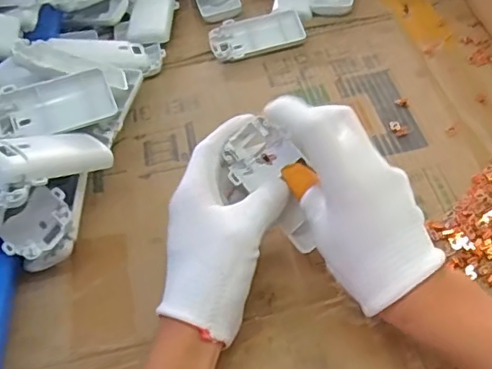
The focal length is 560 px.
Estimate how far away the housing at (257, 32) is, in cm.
57.9
